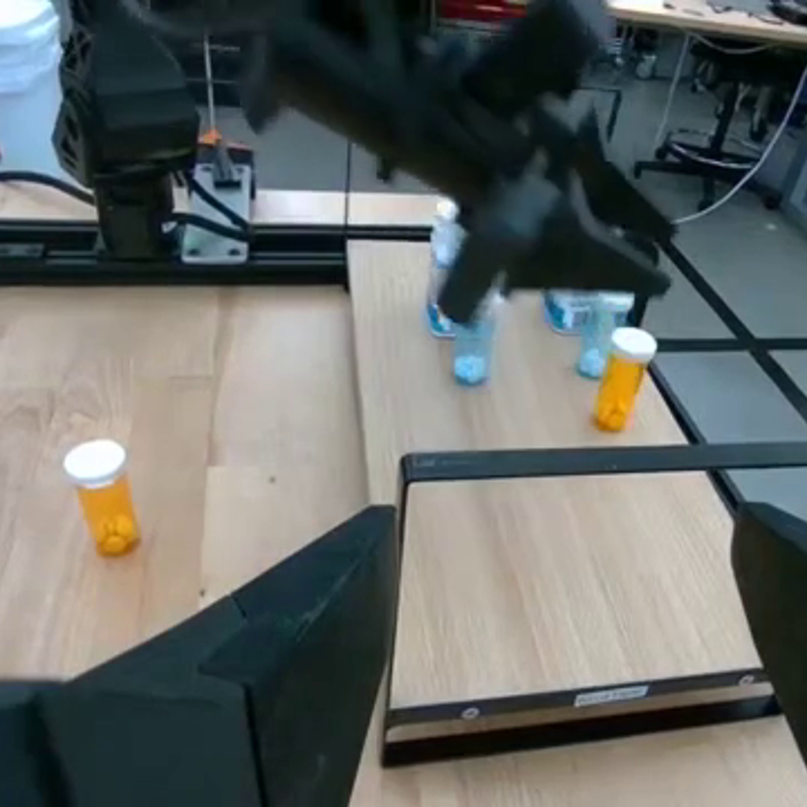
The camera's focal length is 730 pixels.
Prompt: Relative to where the hand is now, is the orange medicine bottle @ x=95, y=462 left or right?
Response: Left

Prompt: What's the approach-axis offset to the orange medicine bottle @ x=95, y=462 from the fingertips (centimetres)?
Response: 21.7 cm

